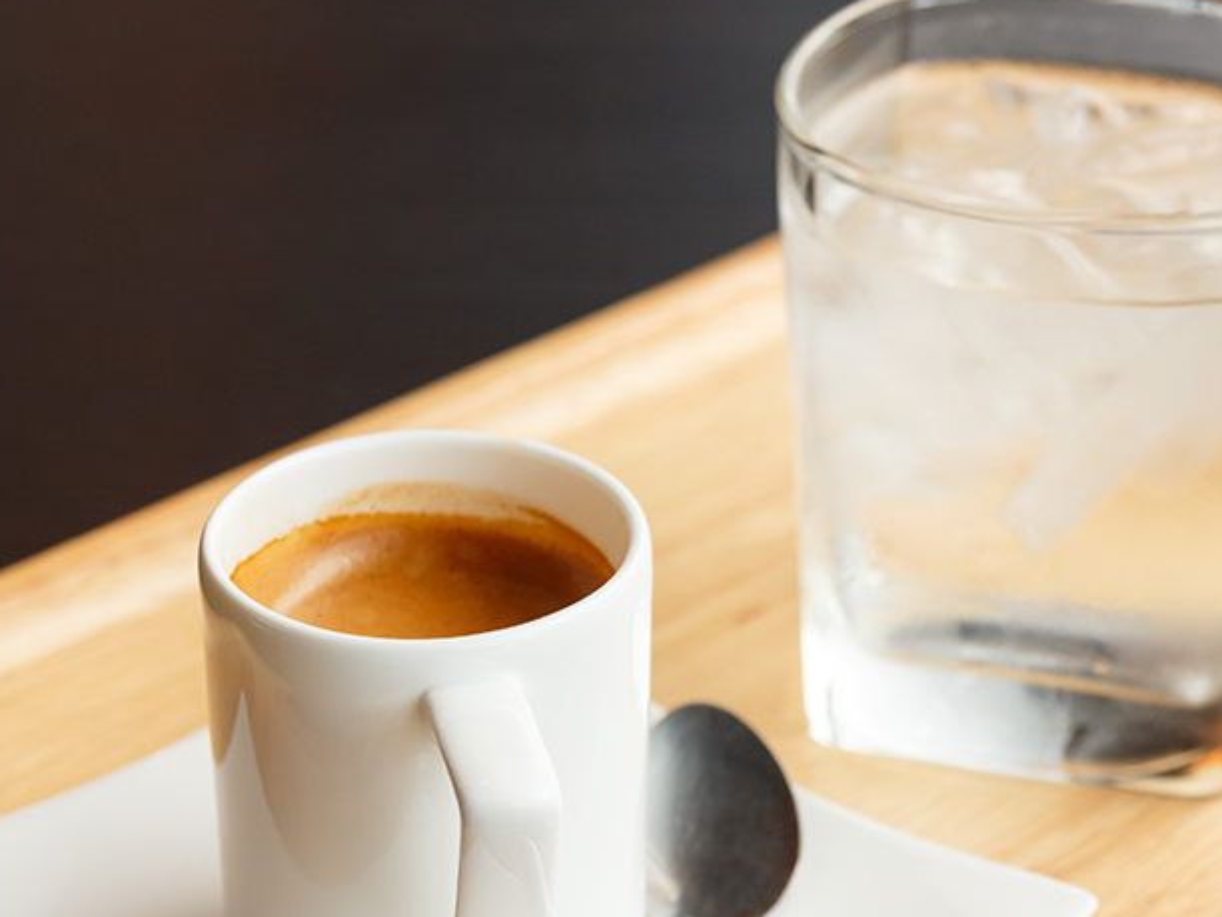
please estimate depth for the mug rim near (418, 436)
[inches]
Its depth is about 15.6 in.

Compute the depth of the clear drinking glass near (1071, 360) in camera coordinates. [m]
Roughly 0.427 m.

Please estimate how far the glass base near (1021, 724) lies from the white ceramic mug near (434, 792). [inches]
About 4.8 in, straight-line.

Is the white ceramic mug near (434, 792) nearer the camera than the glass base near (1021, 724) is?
Yep.

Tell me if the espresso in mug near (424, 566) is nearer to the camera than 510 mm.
Yep.

